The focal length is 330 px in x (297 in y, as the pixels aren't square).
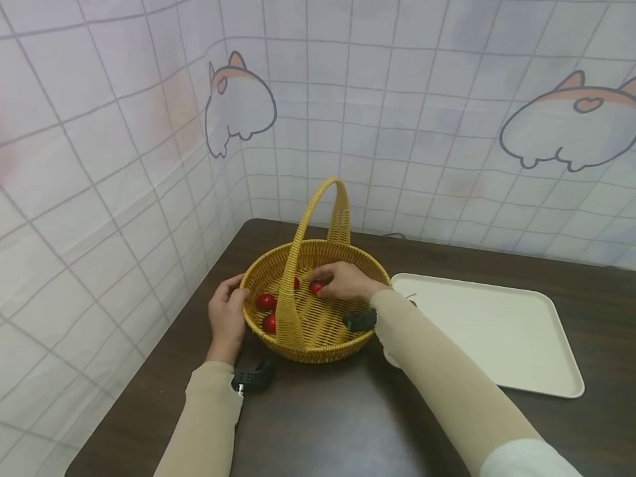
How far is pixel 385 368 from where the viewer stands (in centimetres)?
52.1

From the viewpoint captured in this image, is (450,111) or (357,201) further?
(357,201)

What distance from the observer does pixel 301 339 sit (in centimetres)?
44.6

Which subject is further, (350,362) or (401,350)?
(350,362)

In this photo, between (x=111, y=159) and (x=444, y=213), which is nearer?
(x=111, y=159)

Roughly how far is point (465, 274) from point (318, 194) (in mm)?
540

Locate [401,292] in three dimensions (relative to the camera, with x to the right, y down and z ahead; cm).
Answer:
(16.3, 11.6, 63.2)

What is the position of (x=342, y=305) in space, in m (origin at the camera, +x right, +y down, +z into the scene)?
(0.047, 0.139, 0.616)

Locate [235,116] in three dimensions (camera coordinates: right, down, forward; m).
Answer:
(-0.154, -0.254, 0.626)

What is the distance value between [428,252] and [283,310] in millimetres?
530

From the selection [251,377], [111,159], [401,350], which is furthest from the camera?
[251,377]

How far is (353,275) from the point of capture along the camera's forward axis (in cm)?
53.7

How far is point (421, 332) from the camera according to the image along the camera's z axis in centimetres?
40.6

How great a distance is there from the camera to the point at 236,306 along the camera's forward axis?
50.6 cm

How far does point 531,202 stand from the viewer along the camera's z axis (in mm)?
639

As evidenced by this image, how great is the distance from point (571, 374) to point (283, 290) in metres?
0.475

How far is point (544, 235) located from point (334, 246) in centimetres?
46.5

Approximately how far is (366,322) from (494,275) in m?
0.451

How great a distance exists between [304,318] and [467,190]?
432mm

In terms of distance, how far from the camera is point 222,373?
468 mm

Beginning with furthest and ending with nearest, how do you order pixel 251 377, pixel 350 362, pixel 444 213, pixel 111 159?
pixel 444 213
pixel 350 362
pixel 251 377
pixel 111 159

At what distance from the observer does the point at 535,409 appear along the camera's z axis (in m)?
0.464

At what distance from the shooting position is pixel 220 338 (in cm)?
49.2
